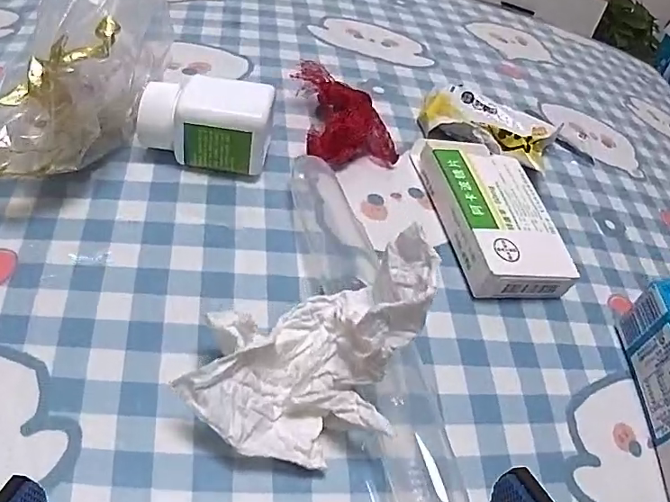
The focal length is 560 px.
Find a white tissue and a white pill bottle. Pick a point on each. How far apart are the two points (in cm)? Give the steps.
White tissue: pixel (274, 391), depth ≈ 19.8 cm
White pill bottle: pixel (214, 123), depth ≈ 25.9 cm
Offset across the image ≈ 12.7 cm
Depth offset = 25.9 - 19.8 = 6.1 cm
Distance = √(offset across the image² + depth offset²) = √(12.7² + 6.1²) = 14.1 cm
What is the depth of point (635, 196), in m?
0.351
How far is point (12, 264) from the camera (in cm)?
23.9
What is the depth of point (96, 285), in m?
0.239
